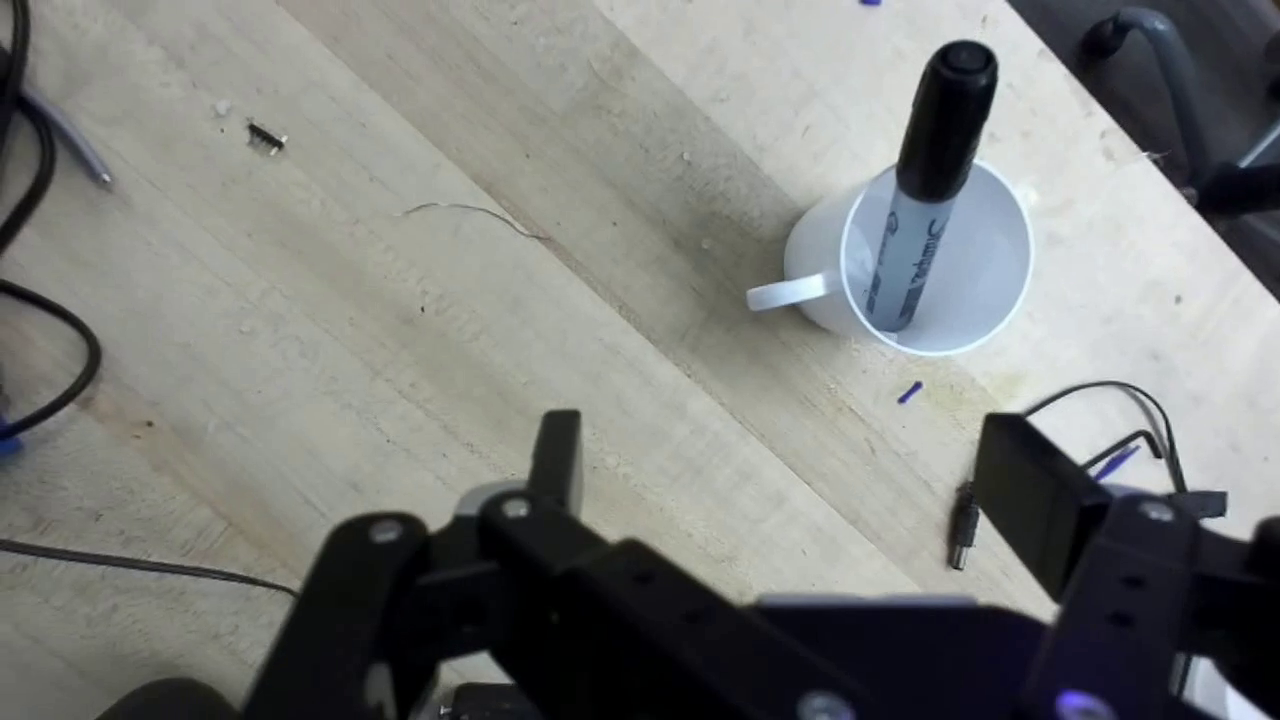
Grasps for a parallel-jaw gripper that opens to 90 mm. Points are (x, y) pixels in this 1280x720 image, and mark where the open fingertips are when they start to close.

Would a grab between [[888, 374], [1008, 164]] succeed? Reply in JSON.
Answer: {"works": true}

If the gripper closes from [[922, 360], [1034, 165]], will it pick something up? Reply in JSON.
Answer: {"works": false, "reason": "slips"}

